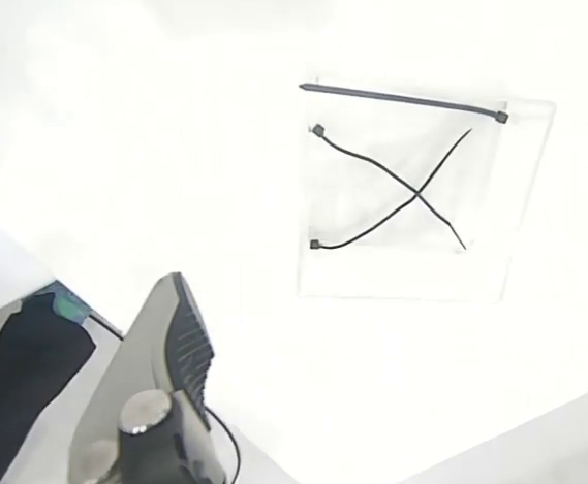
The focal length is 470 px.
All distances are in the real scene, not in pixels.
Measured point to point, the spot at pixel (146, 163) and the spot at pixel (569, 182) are 19.7 cm apart.
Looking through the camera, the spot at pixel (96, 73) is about 20.6 cm away.
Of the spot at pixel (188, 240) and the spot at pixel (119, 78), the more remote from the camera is the spot at pixel (188, 240).
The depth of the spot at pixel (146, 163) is 22.2 cm.
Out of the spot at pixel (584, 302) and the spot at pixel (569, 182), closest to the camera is the spot at pixel (569, 182).
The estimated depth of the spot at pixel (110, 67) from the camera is 20.4 cm.
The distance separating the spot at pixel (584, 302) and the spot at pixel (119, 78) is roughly 25.6 cm.
